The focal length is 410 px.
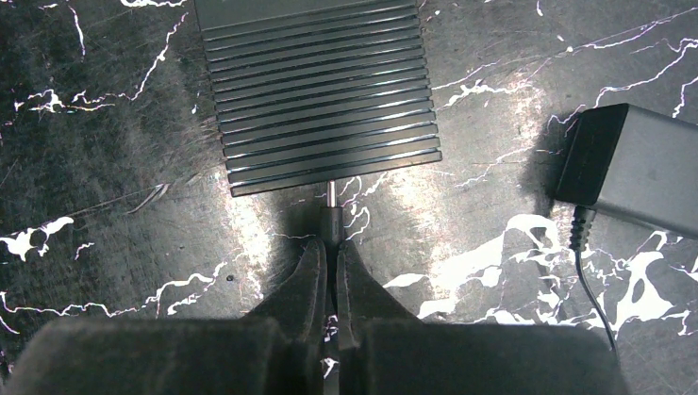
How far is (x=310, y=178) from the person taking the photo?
12.3 cm

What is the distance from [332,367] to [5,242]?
0.463ft

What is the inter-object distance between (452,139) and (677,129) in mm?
69

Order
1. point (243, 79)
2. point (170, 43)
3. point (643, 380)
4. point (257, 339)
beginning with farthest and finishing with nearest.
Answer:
point (643, 380) > point (170, 43) > point (243, 79) > point (257, 339)

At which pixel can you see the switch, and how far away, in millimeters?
(315, 89), 121 millimeters

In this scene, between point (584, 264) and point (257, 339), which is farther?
point (584, 264)

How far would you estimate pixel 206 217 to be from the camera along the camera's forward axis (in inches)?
5.89

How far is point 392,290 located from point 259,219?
0.06m

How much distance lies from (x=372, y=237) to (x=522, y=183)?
0.06 m

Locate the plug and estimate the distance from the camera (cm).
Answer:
(330,212), 14.2 cm

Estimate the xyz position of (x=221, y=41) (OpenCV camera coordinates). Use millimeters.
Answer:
(-37, -45, 118)

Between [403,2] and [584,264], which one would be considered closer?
[403,2]

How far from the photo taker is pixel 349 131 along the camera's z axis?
12.2 cm

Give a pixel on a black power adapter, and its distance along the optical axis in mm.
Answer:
[659,169], 129 mm

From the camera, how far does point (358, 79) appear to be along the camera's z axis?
0.397 feet

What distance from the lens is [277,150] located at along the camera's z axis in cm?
12.3

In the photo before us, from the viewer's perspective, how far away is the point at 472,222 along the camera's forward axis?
155 millimetres

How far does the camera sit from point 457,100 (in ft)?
0.49

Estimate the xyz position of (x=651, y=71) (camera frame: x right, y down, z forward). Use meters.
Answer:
(0.112, -0.047, 0.153)

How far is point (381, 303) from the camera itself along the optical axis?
0.09 m
